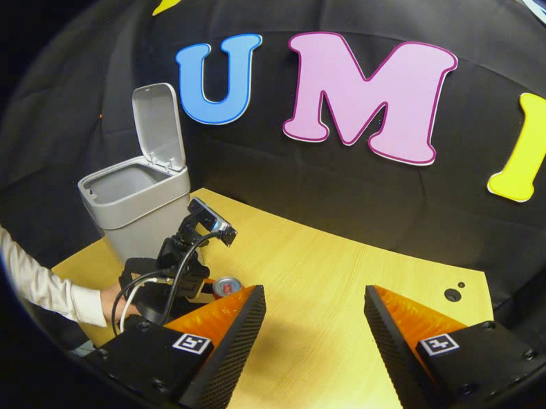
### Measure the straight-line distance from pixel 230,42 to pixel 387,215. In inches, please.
27.3

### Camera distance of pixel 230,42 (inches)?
17.8

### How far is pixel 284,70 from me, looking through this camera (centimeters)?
43.0

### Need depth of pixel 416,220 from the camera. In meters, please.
0.456

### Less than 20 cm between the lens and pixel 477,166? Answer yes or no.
No.

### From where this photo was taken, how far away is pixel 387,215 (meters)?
0.494

